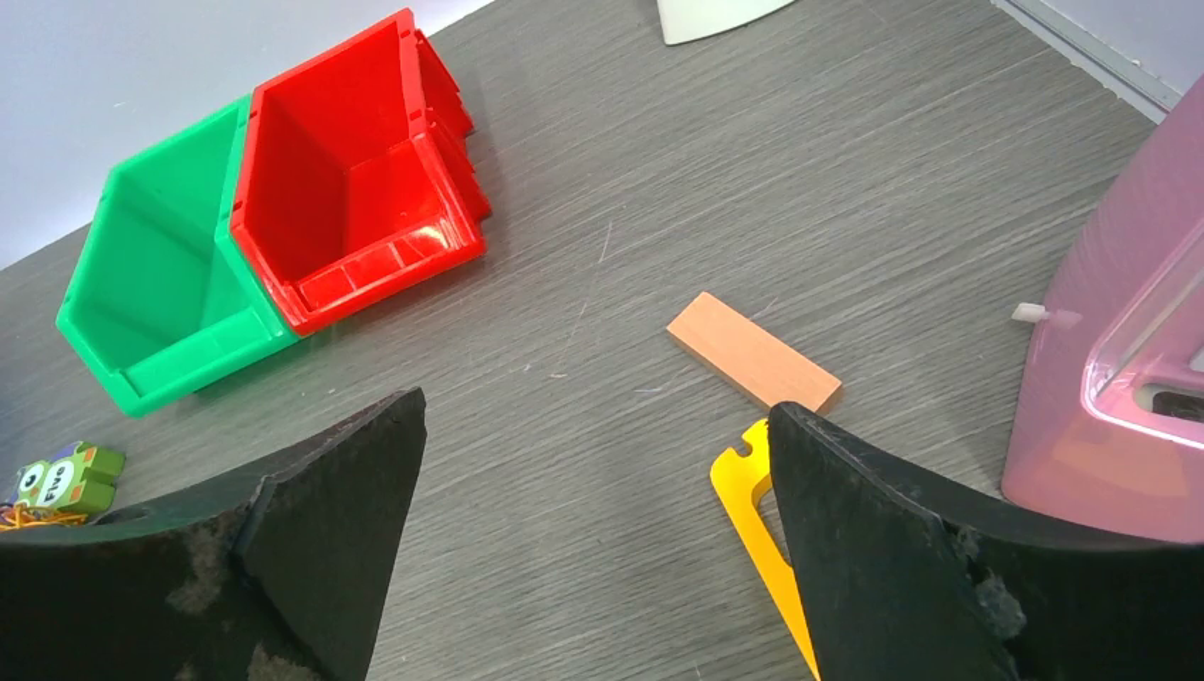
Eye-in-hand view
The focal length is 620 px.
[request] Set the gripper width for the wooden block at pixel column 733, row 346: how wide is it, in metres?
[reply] roughly 0.027 m
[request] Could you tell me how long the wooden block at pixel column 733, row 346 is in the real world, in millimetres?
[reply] roughly 76 mm
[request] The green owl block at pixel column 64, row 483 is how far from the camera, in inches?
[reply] roughly 14.4 in
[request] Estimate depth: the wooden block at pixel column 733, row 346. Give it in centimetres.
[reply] roughly 26.0 cm
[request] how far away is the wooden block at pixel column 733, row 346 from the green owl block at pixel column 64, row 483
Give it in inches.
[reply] roughly 15.9 in
